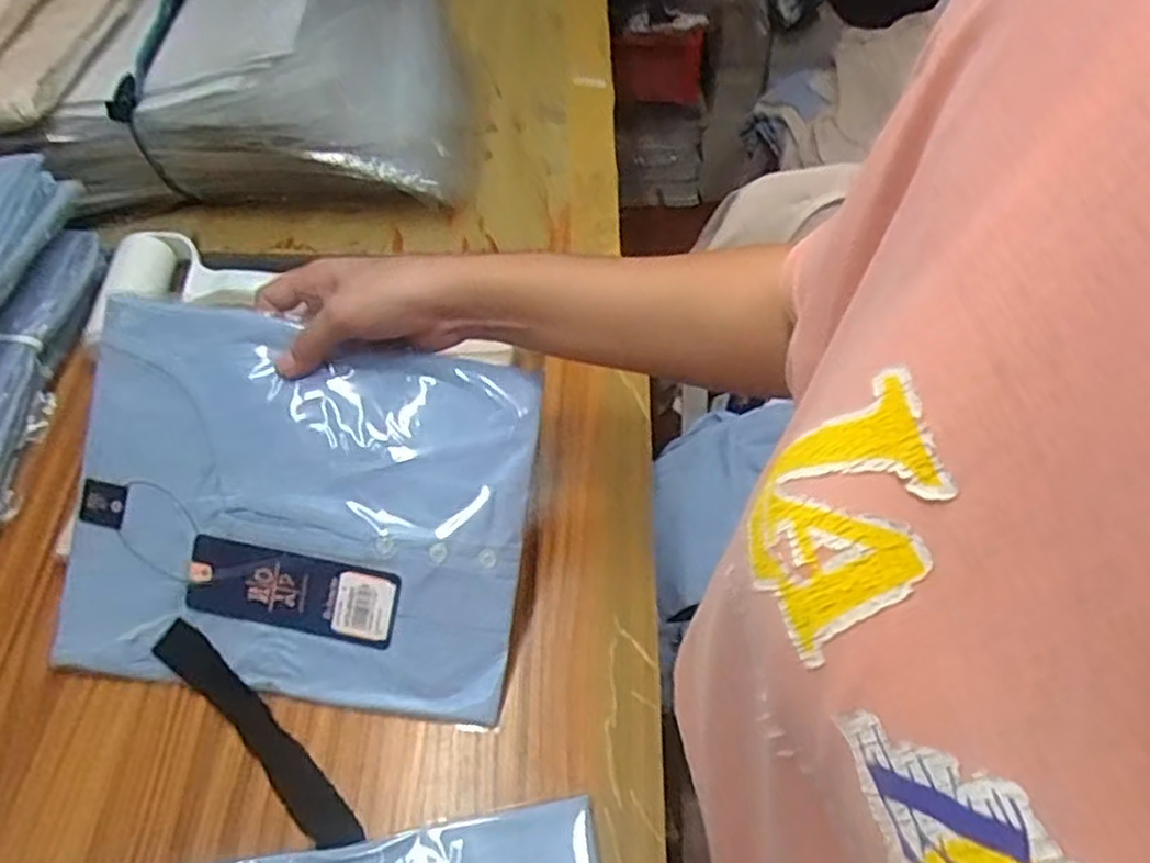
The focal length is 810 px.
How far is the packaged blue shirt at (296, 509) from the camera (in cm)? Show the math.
Endpoints: (82, 478), (523, 539)
Real size ≈ 25.3 cm
Size in the image = √((523 − 82)² + (539 − 478)²) = 445 px
Depth = focal length × real size ÷ size in the image = 810 × 25.3 ÷ 445 = 46.1 cm
